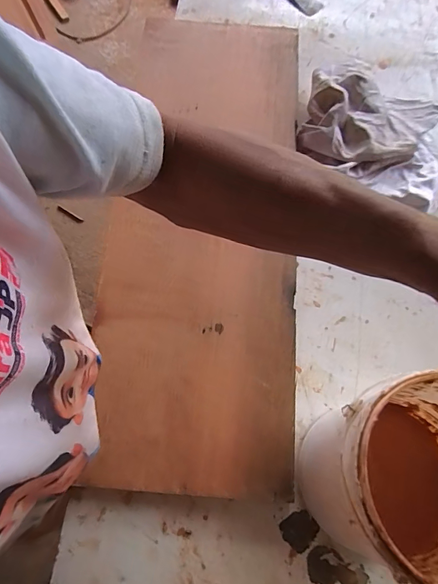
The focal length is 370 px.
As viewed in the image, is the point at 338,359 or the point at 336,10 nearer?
the point at 338,359

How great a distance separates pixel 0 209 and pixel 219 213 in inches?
6.09

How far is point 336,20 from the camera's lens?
30.68 inches

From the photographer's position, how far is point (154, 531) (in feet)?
1.404

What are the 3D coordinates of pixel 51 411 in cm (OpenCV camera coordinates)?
(-14.4, 10.5, 30.3)

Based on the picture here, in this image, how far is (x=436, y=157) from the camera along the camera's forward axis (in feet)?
2.176

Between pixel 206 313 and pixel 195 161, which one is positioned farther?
pixel 206 313

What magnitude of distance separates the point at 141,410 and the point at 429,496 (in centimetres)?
37.1

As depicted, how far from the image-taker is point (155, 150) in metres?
0.279

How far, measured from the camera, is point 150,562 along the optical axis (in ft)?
1.361

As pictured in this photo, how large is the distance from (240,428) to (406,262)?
1.023 ft

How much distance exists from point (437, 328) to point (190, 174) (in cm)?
44.2

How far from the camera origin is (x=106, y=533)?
0.422 meters

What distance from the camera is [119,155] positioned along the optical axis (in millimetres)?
252

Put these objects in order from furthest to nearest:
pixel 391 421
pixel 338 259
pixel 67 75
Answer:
pixel 391 421 > pixel 338 259 > pixel 67 75

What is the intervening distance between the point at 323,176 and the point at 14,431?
10.83 inches

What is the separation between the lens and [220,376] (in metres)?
0.483

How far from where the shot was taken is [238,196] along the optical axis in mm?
284

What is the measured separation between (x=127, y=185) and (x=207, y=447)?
33.0 cm

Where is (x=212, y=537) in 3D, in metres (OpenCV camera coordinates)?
(-0.009, 0.307, 0.429)

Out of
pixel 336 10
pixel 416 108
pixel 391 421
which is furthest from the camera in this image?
pixel 336 10

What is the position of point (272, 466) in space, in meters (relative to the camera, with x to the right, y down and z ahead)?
(0.065, 0.220, 0.442)

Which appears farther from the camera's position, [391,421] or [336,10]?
[336,10]
